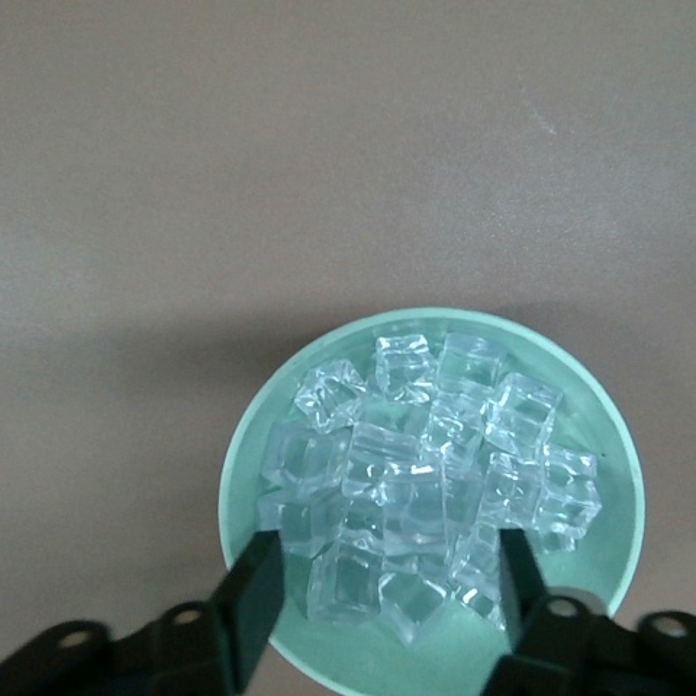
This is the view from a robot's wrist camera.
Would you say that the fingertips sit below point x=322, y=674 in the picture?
No.

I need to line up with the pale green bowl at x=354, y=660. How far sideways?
Left 0.5 inches.

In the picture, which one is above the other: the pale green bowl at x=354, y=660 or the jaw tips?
The jaw tips.

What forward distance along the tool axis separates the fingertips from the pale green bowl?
0.9 inches.

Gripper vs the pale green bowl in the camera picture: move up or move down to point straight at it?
Down.

